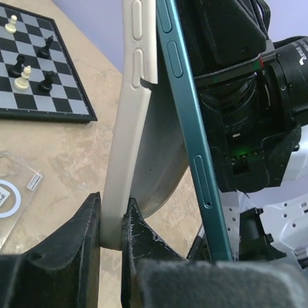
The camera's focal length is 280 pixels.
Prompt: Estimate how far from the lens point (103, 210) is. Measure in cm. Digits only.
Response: 11.5

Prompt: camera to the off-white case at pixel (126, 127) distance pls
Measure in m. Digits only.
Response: 0.106

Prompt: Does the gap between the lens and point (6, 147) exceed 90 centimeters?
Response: No

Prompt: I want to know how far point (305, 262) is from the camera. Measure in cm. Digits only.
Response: 76.1

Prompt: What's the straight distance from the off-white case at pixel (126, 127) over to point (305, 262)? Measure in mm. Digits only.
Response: 827

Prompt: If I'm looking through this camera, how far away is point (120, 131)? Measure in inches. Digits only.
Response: 4.2

